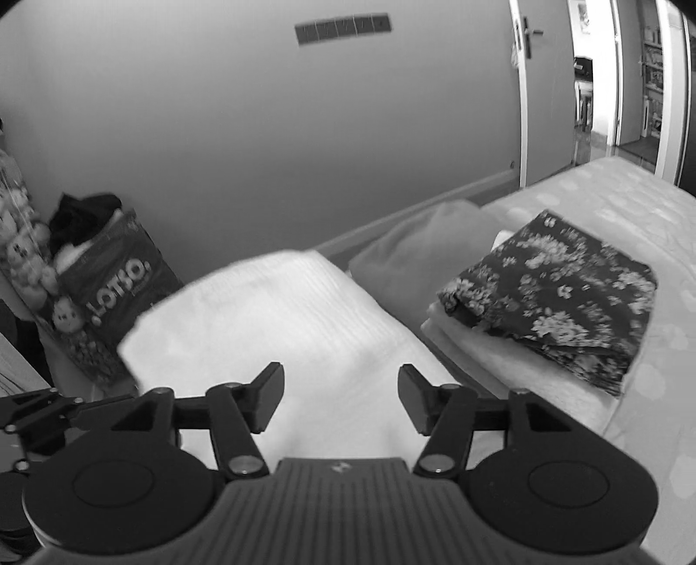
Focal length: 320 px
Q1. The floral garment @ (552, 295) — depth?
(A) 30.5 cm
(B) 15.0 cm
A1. (A)

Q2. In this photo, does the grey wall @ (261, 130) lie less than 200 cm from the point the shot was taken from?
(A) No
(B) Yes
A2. (B)

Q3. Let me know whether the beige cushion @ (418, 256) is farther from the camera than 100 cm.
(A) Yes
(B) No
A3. (B)

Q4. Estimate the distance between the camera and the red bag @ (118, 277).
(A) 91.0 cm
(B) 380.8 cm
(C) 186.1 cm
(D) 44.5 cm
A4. (A)

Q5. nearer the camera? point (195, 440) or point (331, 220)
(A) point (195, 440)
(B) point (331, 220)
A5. (A)

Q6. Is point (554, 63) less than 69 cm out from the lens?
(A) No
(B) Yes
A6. (A)

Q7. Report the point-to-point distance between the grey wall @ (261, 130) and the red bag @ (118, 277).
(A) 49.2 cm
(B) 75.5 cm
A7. (B)

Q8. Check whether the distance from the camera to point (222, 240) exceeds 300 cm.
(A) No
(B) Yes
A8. (A)

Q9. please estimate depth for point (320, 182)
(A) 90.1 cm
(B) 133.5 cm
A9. (B)

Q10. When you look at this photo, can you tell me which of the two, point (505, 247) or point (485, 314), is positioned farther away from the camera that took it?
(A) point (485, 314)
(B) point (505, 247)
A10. (B)

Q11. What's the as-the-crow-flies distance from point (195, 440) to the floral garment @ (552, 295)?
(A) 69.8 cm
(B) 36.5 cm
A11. (B)

